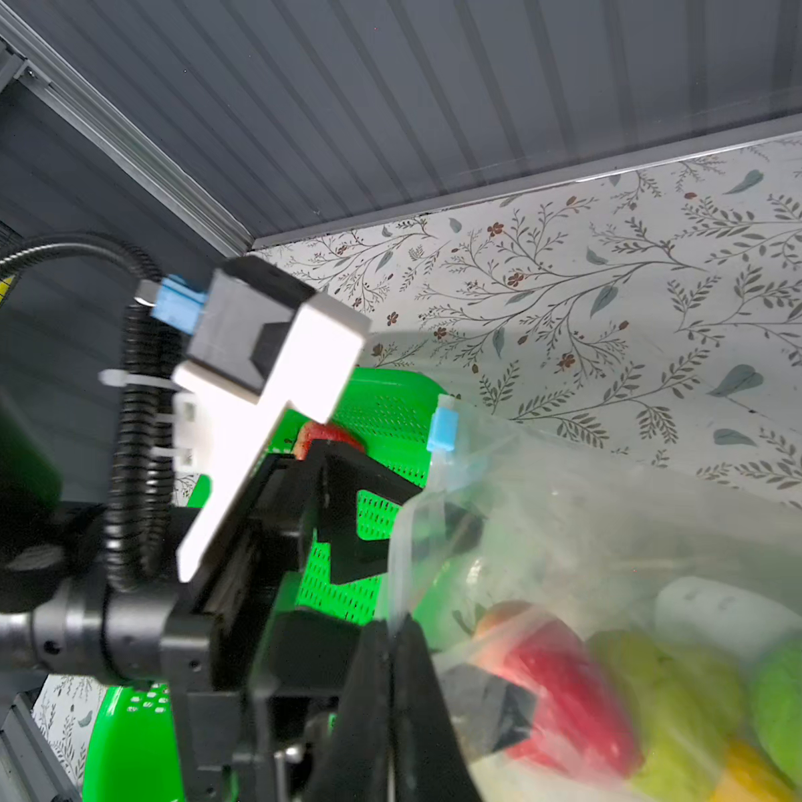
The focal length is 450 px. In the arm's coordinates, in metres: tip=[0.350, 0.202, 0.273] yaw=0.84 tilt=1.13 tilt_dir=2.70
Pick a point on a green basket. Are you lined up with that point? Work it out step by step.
Green basket: pixel (388, 399)
Going straight down, the gripper lands at: (608, 685)
Offset right in the image ~ -0.111 m
Offset up in the image ~ 0.190 m
Image right, in the arm's axes = (cos(yaw), sin(yaw)) = (cos(0.84), sin(0.84)) = (0.667, 0.745)
Image up, in the arm's axes = (-sin(yaw), cos(yaw)) = (-0.745, 0.667)
Move = offset right * image right + offset up * image up = -0.111 * (0.667, 0.745) + 0.190 * (-0.745, 0.667) = (-0.216, 0.044) m
New position = tip + move = (0.350, 0.202) + (-0.216, 0.044) = (0.134, 0.246) m
Length of the move = sqrt((-0.216)**2 + 0.044**2) = 0.220 m
Lined up (within 0.02 m)? 0.220 >= 0.02, so no
